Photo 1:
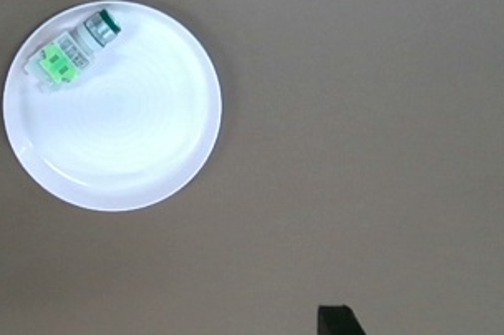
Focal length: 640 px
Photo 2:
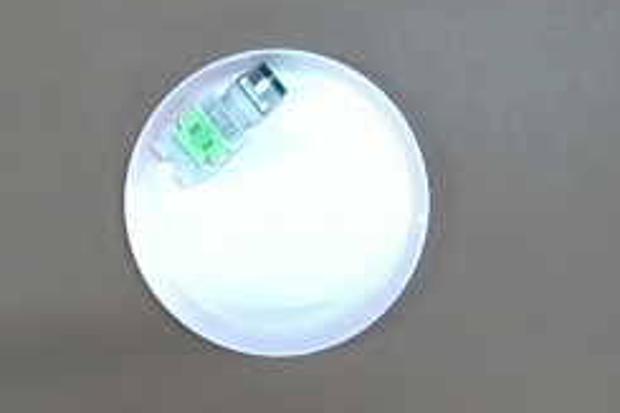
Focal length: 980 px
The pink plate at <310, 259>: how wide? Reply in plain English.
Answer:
Just about 18.5 cm.
